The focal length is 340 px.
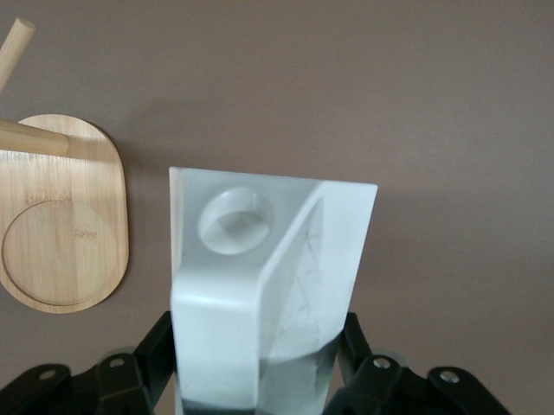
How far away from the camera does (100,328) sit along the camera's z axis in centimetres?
39.3

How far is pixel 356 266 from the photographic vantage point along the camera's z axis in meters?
0.136

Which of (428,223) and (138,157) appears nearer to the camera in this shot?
(138,157)

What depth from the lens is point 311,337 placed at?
0.447 feet

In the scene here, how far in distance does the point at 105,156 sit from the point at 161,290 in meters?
0.166

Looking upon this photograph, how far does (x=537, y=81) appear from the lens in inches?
17.81

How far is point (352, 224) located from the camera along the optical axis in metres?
0.130

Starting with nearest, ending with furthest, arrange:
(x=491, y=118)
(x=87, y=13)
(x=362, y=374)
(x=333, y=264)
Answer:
(x=362, y=374) → (x=333, y=264) → (x=87, y=13) → (x=491, y=118)

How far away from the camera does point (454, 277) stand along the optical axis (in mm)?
466

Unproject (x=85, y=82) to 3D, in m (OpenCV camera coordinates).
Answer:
(-0.211, -0.140, 0.361)

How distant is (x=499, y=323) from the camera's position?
487mm

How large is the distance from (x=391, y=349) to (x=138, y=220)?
0.374 m

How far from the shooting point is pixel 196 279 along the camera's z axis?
100 mm

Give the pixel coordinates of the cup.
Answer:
[264, 286]

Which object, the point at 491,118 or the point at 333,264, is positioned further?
the point at 491,118

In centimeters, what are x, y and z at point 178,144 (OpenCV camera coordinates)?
(-11.6, -7.6, 38.5)

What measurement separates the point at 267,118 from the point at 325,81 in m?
0.084

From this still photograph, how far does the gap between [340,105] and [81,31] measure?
11.75 inches
